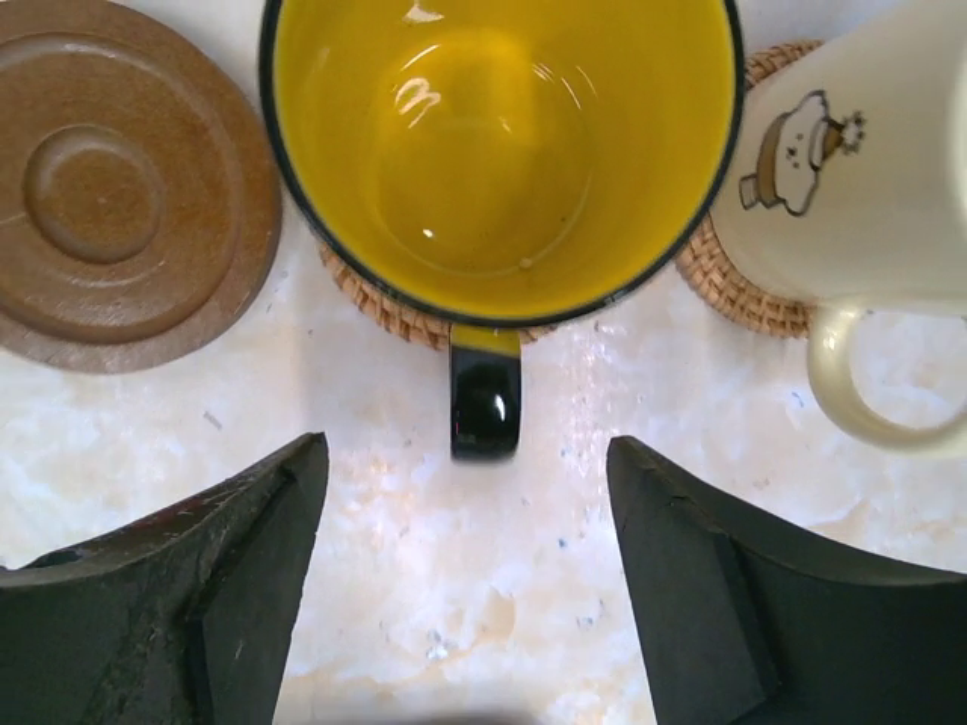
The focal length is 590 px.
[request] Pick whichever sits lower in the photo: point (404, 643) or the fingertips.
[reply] In the photo, point (404, 643) appears lower than the fingertips.
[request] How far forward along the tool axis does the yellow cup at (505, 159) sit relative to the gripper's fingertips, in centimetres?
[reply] That'd be 9 centimetres.
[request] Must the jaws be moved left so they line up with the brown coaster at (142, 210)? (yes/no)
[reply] yes
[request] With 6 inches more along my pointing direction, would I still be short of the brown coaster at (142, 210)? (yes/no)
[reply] no
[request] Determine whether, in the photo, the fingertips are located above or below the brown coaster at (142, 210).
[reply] In the photo, the fingertips are below the brown coaster at (142, 210).
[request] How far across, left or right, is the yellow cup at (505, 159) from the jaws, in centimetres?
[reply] From here, 1 centimetre to the right.
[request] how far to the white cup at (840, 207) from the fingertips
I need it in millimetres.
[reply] I'd put it at 105 millimetres.
